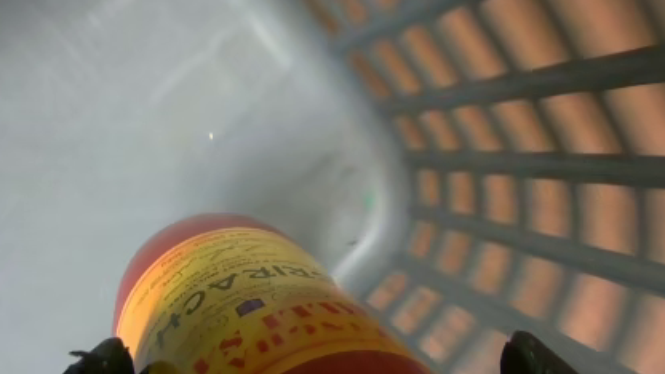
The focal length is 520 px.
Input: What's the z-distance of the spot at pixel (x=330, y=34) from the camera? Tell me briefly.
Output: 0.225 m, roughly.
Input: Determine the additional camera distance of the spot at pixel (x=275, y=210) over the spot at pixel (x=67, y=96). Tell me briefly.
Output: Estimated 0.034 m.
Input: How far does the camera sit from the spot at pixel (x=408, y=195)? Tell me briefly.
Output: About 0.249 m from the camera.
Input: So how far away from us is the spot at pixel (x=107, y=159) in this picture? Tell me briefly.
Output: Somewhere near 0.219 m.
Input: What's the depth of the spot at pixel (x=106, y=91) in this frame? Tell me briefly.
Output: Estimated at 0.216 m.
Input: What's the range from the camera to the spot at pixel (x=595, y=306)? Answer in a sentence.
Output: It's about 0.149 m away.
